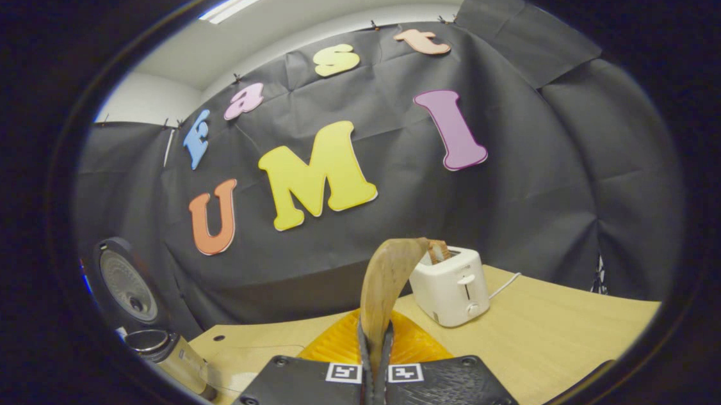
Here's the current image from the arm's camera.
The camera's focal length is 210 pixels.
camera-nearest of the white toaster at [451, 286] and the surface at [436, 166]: the white toaster at [451, 286]
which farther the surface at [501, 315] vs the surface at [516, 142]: the surface at [516, 142]
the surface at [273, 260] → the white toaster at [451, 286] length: 53.3 centimetres
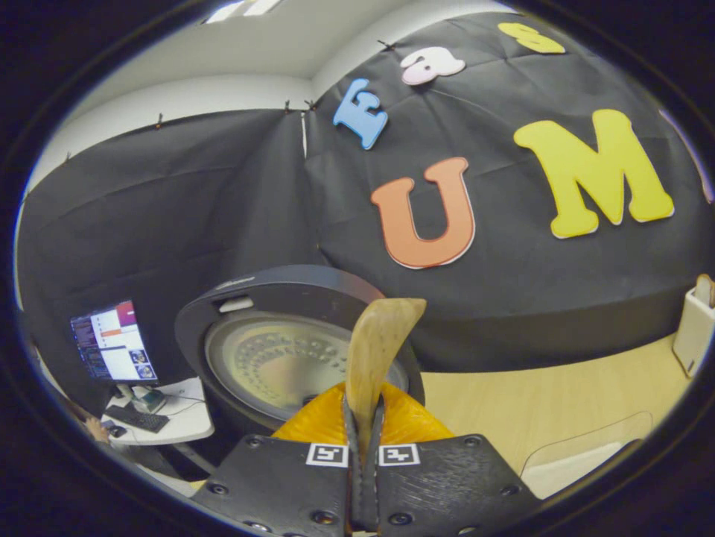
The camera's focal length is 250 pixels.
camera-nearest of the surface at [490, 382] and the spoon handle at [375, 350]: the spoon handle at [375, 350]
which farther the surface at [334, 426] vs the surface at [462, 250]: the surface at [462, 250]
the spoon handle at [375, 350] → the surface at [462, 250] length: 56.3 centimetres
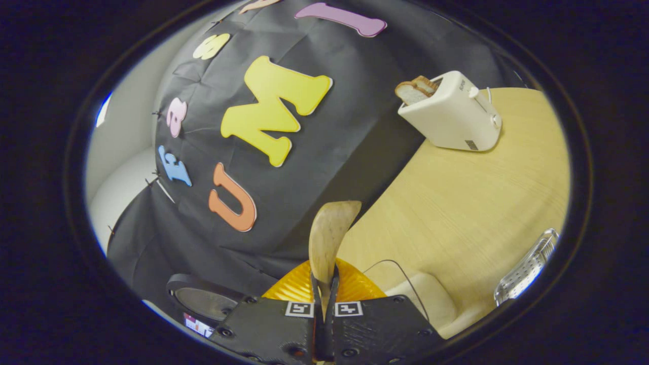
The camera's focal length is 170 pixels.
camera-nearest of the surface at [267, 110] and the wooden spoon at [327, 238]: the wooden spoon at [327, 238]
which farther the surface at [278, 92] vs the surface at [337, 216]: the surface at [278, 92]
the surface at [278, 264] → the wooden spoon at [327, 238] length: 88.1 centimetres
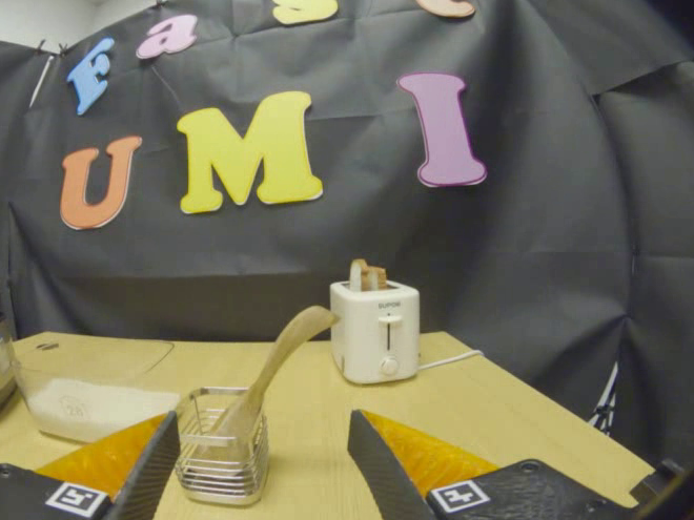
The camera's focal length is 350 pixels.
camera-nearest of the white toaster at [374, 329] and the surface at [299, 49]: the white toaster at [374, 329]
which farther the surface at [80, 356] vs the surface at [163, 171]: the surface at [163, 171]
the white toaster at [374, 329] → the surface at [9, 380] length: 58.3 centimetres
